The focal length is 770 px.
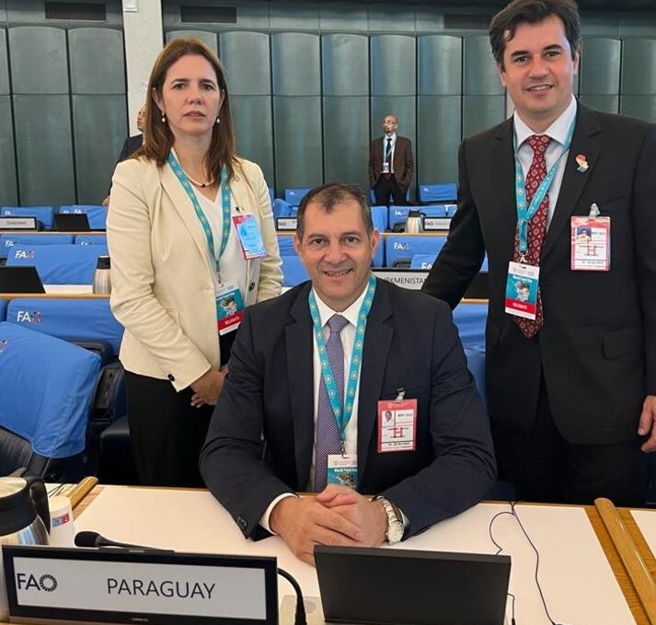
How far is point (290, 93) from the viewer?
11.8 metres

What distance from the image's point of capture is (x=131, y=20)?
35.1 ft

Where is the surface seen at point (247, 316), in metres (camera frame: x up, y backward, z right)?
(-0.01, -1.92, -0.20)

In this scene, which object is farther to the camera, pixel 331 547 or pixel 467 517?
pixel 467 517

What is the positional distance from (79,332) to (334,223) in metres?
2.13

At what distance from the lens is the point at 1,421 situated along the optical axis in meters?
2.34

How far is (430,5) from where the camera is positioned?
472 inches

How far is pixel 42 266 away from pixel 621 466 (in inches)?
159

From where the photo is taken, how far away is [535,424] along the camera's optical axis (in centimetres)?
200

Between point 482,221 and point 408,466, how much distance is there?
0.68 m

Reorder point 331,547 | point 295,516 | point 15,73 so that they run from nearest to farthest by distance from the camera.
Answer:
1. point 331,547
2. point 295,516
3. point 15,73

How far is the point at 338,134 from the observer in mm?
12129

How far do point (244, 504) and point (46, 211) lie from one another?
975 cm

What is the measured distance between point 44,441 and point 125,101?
10260mm

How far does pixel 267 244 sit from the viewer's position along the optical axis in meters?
2.51

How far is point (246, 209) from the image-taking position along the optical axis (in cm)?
236

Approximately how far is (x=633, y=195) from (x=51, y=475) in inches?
67.3

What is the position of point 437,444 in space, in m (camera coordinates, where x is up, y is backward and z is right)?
(-0.31, -1.79, 0.26)

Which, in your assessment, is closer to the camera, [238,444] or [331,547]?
[331,547]

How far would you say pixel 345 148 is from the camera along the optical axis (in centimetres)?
1221

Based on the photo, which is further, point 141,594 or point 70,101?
point 70,101

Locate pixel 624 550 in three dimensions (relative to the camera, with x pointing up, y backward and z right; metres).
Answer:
(-0.44, -1.41, 0.55)

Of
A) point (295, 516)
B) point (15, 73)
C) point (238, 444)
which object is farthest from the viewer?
point (15, 73)
